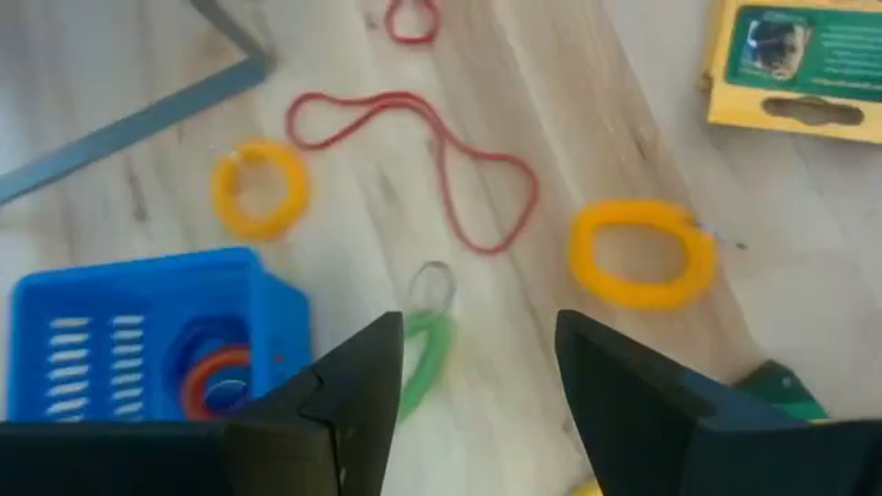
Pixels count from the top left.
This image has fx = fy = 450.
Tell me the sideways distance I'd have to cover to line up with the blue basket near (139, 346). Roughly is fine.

16 centimeters to the left to line up with the blue basket near (139, 346).

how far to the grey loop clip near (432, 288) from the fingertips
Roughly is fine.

Around 9 centimeters, I'd say.

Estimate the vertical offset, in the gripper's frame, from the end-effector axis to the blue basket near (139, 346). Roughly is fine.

I'd say 6 centimeters down.

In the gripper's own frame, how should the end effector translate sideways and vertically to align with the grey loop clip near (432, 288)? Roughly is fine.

The alignment correction needed for the grey loop clip near (432, 288) in the gripper frame is 2 centimeters to the left and 3 centimeters down.

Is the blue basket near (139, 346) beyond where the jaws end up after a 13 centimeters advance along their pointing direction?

No.

